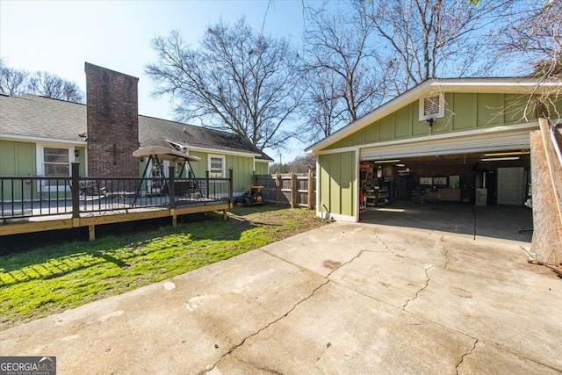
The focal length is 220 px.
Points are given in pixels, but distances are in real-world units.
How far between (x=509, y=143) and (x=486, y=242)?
2.32 meters

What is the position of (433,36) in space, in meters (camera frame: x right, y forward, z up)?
(8.12, 11.88, 8.05)

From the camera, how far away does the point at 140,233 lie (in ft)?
19.4

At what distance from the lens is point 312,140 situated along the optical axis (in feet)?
70.7

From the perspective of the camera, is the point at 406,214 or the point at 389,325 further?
the point at 406,214

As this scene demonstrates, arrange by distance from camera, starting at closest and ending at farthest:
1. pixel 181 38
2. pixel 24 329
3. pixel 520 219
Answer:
pixel 24 329, pixel 520 219, pixel 181 38

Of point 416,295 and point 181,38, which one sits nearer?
point 416,295

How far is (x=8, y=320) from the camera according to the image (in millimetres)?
2373

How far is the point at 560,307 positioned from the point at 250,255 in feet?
14.3

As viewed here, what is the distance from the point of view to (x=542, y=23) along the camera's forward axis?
3.55 meters

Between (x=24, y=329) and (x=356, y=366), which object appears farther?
(x=24, y=329)

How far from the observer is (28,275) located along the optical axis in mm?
3385

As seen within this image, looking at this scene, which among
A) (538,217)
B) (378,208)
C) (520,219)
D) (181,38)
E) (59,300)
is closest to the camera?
(59,300)

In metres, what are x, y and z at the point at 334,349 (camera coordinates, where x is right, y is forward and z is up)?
(0.49, 2.04, -1.48)

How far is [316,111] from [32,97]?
17.2m

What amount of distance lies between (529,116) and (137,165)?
40.0 feet

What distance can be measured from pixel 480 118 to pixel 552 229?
9.09 ft

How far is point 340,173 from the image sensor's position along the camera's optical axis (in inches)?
307

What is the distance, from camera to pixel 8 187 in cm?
747

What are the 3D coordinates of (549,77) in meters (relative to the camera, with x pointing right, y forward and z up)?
(4.74, 3.94, 1.94)

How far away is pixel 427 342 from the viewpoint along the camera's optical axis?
212cm

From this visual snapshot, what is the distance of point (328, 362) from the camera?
1896 mm

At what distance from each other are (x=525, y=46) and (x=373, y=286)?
5075 millimetres
